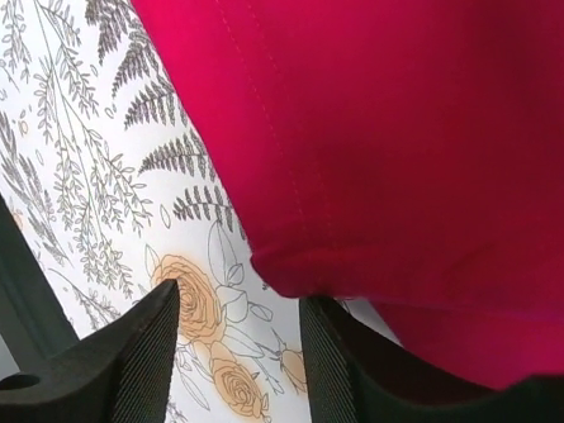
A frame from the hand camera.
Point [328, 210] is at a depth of 11.6 cm.
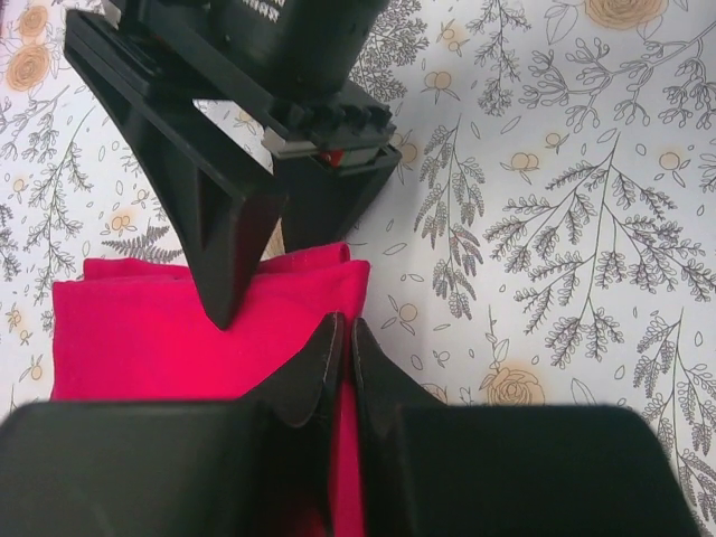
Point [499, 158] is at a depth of 23.3 cm.
